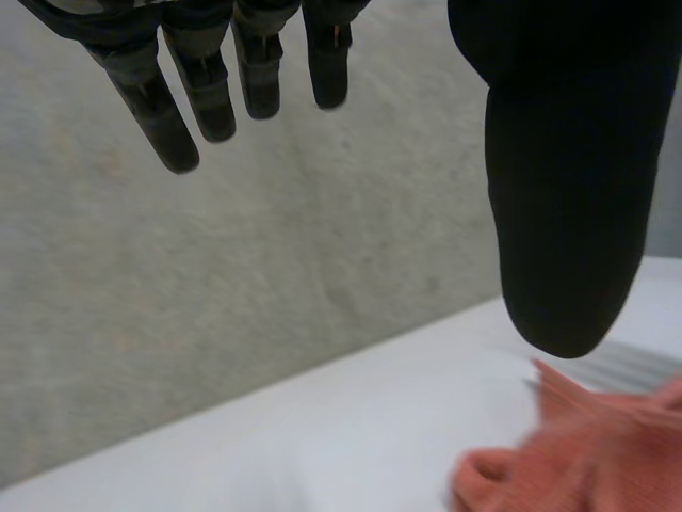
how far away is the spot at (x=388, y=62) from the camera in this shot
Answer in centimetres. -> Its depth is about 72.6 cm.
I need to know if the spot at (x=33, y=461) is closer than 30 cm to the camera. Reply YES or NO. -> NO
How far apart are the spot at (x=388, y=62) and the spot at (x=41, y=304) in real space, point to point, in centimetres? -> ~66.5 cm
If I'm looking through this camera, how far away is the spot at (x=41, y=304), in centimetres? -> Somewhere near 58.8 cm.
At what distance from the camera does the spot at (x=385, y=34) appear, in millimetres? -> Somewhere near 720 mm.
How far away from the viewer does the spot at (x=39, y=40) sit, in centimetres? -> Its depth is about 56.4 cm.
